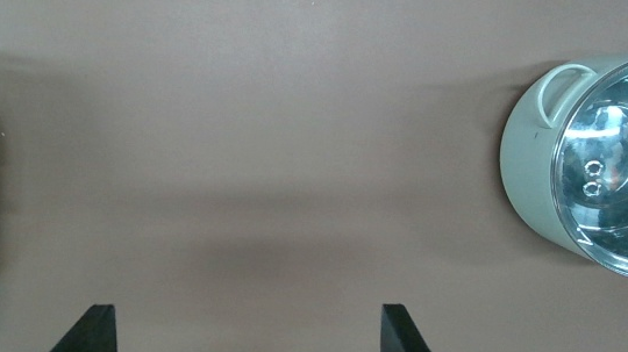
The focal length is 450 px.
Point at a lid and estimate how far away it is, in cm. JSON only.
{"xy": [601, 145], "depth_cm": 55.0}
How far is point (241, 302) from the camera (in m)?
0.619
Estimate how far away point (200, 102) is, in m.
0.588
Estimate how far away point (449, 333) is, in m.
0.620
